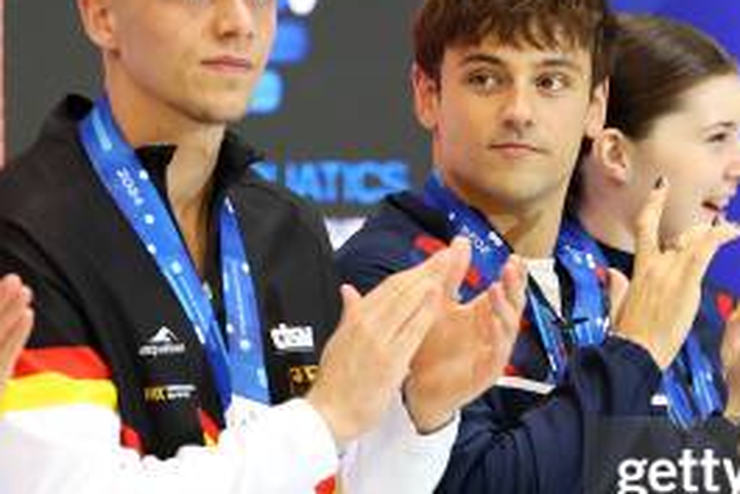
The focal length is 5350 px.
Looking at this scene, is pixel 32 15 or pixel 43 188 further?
pixel 32 15

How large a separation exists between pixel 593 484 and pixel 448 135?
0.76 m

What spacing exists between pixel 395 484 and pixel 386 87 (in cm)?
304

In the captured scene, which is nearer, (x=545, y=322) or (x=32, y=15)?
(x=545, y=322)

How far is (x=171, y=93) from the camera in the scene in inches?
264

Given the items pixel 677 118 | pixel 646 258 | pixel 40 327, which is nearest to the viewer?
pixel 40 327

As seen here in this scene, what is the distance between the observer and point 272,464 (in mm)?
6214

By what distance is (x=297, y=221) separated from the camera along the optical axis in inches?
281

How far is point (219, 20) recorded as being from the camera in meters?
6.73

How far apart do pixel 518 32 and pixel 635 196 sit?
1.04 metres

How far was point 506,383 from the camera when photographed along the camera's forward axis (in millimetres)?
7590

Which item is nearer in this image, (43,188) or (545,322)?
(43,188)

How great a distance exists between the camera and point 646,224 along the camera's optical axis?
25.3 feet

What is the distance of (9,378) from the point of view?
6.27 meters

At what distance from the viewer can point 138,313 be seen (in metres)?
6.44

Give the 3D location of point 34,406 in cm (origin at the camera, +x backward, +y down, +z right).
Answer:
(-628, 19, -39)

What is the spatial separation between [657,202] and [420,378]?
101cm

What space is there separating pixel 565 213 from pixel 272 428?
2492 millimetres

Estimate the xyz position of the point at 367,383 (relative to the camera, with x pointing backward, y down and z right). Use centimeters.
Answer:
(-641, 16, 0)

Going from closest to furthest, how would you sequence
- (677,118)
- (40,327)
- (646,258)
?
1. (40,327)
2. (646,258)
3. (677,118)

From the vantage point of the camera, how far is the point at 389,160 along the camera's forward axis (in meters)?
9.94

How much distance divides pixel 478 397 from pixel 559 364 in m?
0.35

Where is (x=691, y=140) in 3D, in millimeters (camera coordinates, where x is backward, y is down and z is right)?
(-8896, -176, 534)
